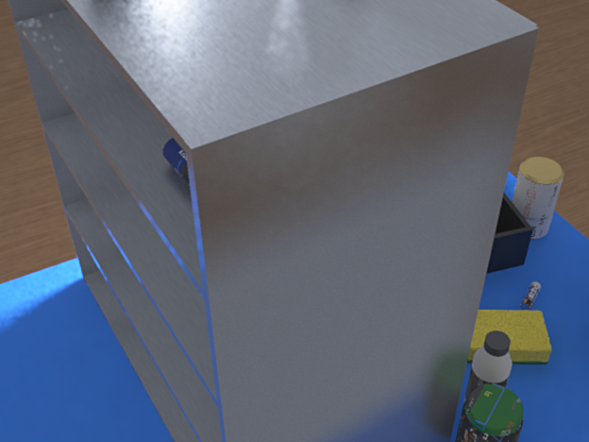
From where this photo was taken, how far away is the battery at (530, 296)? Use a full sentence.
As far as I can tell, the battery at (530, 296) is 1175 millimeters from the camera.
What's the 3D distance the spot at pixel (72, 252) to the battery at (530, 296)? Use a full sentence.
The real-world distance between the spot at pixel (72, 252) and the battery at (530, 296) is approximately 1688 millimeters.
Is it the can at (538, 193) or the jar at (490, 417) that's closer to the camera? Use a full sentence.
Depth-wise, of the can at (538, 193) and the jar at (490, 417), the nearer is the jar.
